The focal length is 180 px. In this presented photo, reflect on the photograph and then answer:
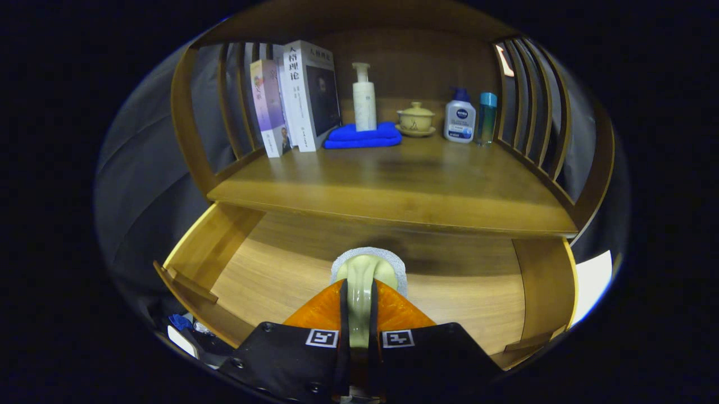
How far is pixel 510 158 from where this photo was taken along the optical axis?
26.1 cm

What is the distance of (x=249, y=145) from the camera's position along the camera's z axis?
304 mm

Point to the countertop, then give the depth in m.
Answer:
[393,179], 0.210 m

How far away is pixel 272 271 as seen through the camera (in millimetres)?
247

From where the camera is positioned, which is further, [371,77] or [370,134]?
[371,77]

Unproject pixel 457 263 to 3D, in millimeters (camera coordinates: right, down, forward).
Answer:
(138, 91, 235)

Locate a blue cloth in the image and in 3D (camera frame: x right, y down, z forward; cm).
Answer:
(362,137), at (-0.2, -14.6, 30.1)

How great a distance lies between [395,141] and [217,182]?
0.326 m

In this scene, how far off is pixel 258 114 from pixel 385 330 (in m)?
0.378

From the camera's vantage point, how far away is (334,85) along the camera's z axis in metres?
0.326

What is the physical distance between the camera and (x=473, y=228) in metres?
0.140

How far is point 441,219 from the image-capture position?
15.0 cm

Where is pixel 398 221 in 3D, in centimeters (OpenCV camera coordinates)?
(3.0, 1.2, 15.5)

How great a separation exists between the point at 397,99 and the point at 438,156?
229mm

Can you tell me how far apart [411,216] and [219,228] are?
0.297 meters

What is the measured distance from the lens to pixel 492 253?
235 millimetres

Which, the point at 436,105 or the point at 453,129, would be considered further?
the point at 436,105

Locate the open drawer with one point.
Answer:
(269, 269)

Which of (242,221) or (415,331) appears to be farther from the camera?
(242,221)

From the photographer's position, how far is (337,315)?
0.086 meters
